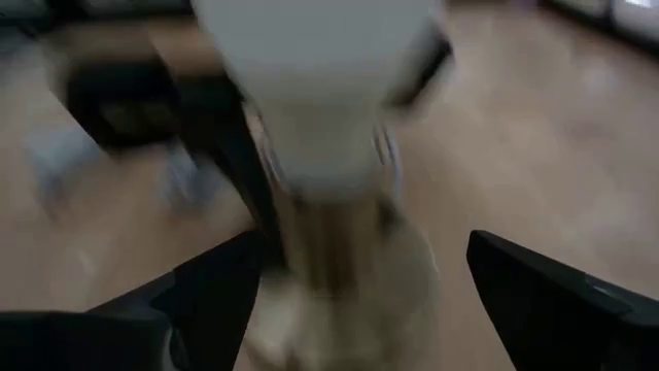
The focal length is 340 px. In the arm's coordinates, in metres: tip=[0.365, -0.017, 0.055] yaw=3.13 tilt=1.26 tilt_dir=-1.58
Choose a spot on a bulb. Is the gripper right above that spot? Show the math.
Bulb: at (308, 83)
Where the gripper would land: (361, 331)
Error right in the picture ~ -0.014 m
Error up in the picture ~ -0.001 m
Picture right, in the arm's axes = (cos(yaw), sin(yaw)) = (cos(3.13), sin(3.13)) = (-1.000, 0.012)
Picture up, in the arm's axes = (-sin(yaw), cos(yaw)) = (-0.012, -1.000)
Move = error right * picture right + error up * picture up = -0.014 * (-1.000, 0.012) + (-0.001) * (-0.012, -1.000) = (0.014, 0.001) m
New position = tip + move = (0.365, -0.017) + (0.014, 0.001) = (0.379, -0.016) m
Distance to move = sqrt(0.014**2 + 0.001**2) = 0.014 m
Lined up (within 0.02 m)? 0.014 < 0.02, so yes
